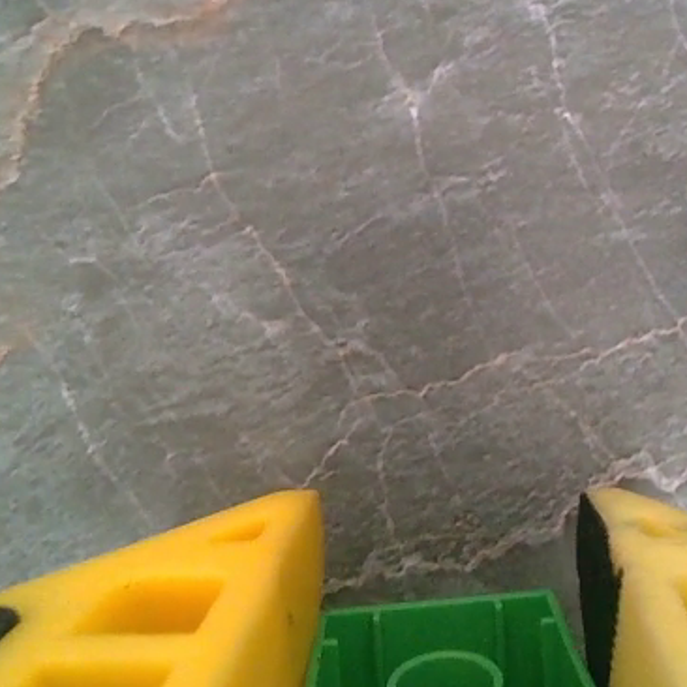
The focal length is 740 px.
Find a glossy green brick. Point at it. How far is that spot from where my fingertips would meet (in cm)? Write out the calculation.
Where the fingertips would meet: pixel (459, 530), depth ~ 9.4 cm
Glossy green brick: pixel (445, 663), depth ~ 8.4 cm
Ahead = object depth - fingertip depth = 8.4 - 9.4 = -1.0 cm
Right of the fingertips ~ -0.2 cm
Down from the fingertips ~ 1.2 cm
Distance = sqrt(ahead**2 + right**2 + down**2) = sqrt((-1.0)**2 + (-0.2)**2 + 1.2**2) = 1.6 cm
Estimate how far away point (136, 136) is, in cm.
9.6
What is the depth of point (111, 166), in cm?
9.5
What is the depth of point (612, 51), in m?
0.100
